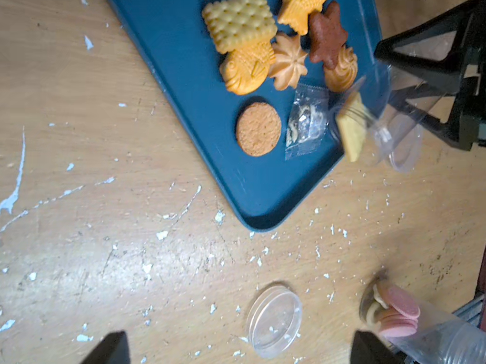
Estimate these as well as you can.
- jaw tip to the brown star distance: 24.9 cm
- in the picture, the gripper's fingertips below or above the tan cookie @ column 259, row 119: below
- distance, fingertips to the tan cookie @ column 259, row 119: 18.8 cm
